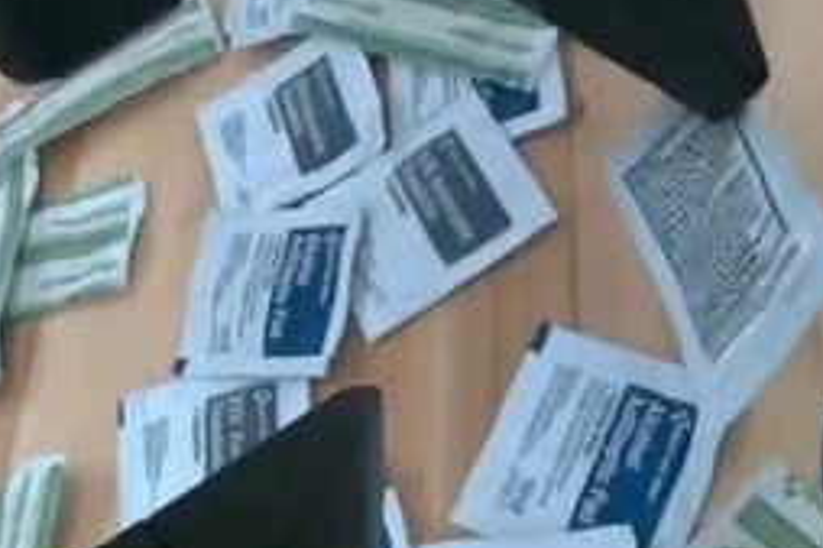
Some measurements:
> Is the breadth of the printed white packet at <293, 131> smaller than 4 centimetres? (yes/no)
no
